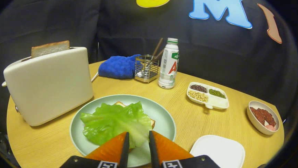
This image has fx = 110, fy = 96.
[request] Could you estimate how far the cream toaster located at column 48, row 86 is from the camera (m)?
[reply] That's 0.185 m.
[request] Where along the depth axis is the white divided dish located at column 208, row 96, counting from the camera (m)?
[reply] Around 0.341 m.
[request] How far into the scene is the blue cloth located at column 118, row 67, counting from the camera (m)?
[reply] It's roughly 0.472 m from the lens.
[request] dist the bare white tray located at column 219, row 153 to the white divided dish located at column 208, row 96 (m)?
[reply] About 0.244 m.
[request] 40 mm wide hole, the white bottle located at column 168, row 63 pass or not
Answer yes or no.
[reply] No
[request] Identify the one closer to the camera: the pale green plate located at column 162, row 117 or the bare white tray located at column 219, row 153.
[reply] That's the bare white tray.
